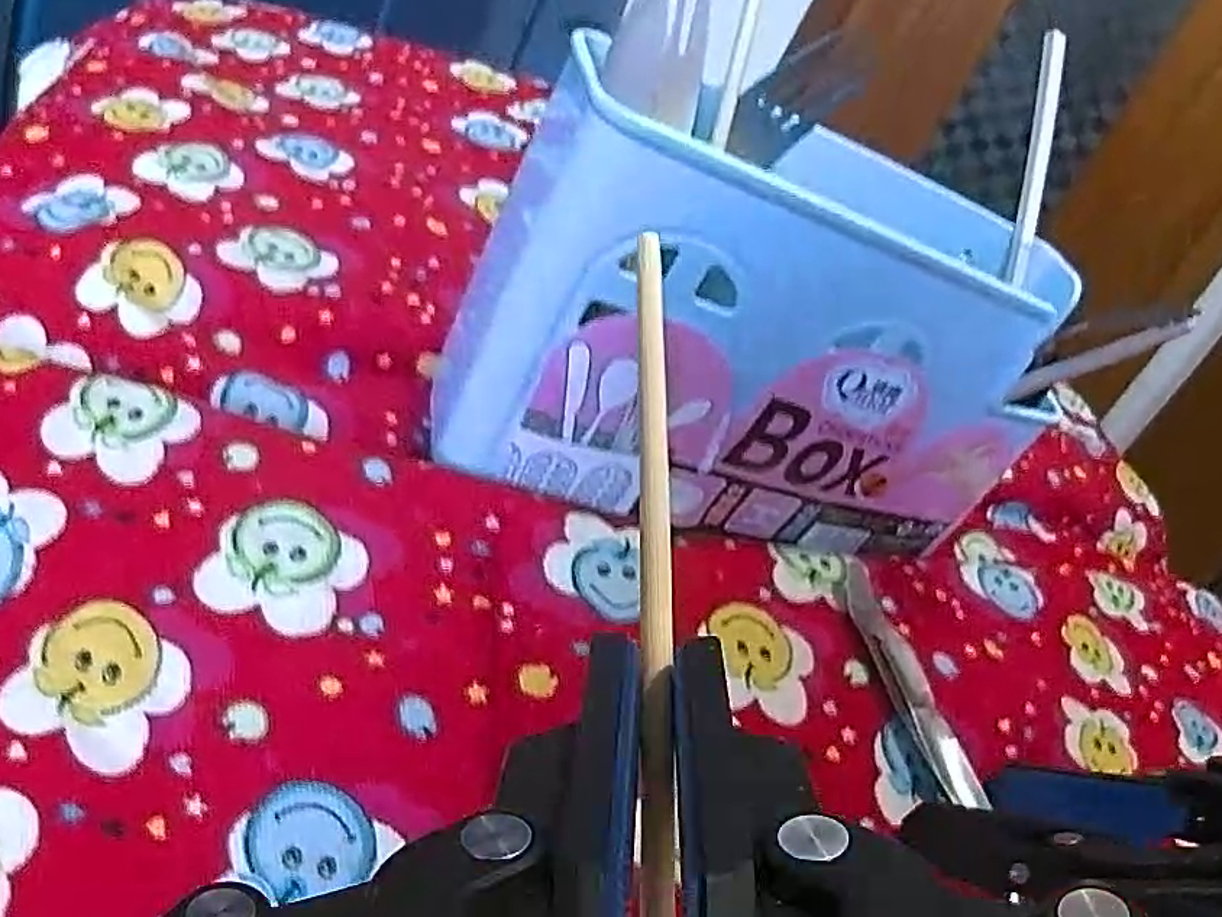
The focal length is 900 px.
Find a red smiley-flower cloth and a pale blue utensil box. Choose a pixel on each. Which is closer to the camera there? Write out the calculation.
Red smiley-flower cloth: pixel (76, 603), depth ≈ 15.7 cm
Pale blue utensil box: pixel (847, 335), depth ≈ 22.9 cm
Comparison: 15.7 < 22.9
Closer: red smiley-flower cloth
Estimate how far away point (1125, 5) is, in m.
1.229
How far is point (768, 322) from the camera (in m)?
0.222
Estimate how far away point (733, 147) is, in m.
0.252
